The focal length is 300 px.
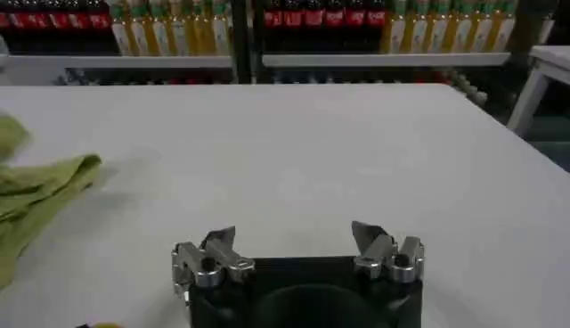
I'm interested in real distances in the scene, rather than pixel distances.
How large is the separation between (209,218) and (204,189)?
0.169ft

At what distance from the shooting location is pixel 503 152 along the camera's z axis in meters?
0.405

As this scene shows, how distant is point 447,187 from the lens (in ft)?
1.122

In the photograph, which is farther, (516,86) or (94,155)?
(516,86)

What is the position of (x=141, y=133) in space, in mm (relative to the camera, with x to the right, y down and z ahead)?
(-228, -56, 454)

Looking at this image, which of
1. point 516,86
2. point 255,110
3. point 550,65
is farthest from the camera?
point 516,86

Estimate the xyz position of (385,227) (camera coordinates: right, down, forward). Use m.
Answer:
(0.095, 0.057, 0.291)

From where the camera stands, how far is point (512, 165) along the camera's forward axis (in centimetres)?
38.0

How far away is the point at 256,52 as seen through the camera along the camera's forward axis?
40.15 inches

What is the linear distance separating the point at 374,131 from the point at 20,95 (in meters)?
0.688

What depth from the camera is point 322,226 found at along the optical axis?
29.2 cm

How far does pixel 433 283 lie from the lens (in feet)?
0.784

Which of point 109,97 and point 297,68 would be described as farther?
point 297,68

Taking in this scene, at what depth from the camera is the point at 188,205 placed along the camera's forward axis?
317 millimetres

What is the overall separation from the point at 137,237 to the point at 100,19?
42.33 inches

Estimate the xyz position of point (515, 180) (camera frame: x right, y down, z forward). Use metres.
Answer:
(0.274, 0.013, 0.353)

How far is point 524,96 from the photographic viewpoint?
942mm

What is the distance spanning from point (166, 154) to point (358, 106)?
0.335 meters

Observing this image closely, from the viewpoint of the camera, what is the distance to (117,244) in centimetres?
27.3

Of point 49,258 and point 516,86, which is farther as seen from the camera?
point 516,86

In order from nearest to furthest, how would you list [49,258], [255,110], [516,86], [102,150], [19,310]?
[19,310], [49,258], [102,150], [255,110], [516,86]

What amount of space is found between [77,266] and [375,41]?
1082 mm

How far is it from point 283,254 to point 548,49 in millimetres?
1064
